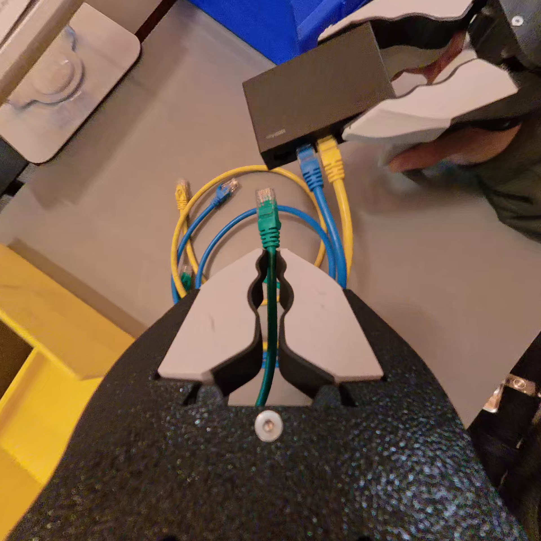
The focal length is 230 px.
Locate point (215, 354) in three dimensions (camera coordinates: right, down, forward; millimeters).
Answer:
(-16, 25, 68)

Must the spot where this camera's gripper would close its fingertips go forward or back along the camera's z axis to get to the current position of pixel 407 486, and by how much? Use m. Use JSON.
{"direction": "back", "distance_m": 0.102}

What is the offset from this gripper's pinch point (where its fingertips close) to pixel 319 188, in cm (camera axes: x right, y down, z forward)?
(3.2, -4.2, 0.1)

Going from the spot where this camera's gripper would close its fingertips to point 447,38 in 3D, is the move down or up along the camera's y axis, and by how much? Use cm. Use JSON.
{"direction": "up", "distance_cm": 13.6}

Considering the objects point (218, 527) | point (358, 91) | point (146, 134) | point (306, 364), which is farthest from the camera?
point (146, 134)

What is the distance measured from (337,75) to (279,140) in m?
0.049

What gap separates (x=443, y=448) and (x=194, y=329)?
0.233 feet

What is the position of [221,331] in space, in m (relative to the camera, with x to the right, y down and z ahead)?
(-0.016, 0.020, 0.075)

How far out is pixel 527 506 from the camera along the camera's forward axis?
18.5 centimetres

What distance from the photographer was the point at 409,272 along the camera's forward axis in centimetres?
23.1

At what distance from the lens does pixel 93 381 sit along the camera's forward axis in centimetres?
25.7

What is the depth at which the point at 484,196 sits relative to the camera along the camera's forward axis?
0.230 meters

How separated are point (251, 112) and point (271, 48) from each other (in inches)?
7.63

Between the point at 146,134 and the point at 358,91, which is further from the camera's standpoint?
the point at 146,134

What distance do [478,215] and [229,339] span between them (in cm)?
28.3

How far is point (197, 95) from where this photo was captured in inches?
11.60

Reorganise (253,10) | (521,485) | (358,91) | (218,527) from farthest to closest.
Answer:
(253,10), (521,485), (358,91), (218,527)

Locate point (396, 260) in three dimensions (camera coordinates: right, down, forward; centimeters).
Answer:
(13.0, -1.0, 23.5)

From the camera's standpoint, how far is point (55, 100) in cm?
31.4

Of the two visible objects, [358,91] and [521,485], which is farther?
[521,485]

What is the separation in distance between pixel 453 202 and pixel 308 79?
0.645 feet

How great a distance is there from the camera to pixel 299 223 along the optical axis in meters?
0.254

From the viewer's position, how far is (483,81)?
126 millimetres

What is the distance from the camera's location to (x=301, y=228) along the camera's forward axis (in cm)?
25.3

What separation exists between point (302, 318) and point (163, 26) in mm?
458

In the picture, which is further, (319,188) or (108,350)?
(108,350)

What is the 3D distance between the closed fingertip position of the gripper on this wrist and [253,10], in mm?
279
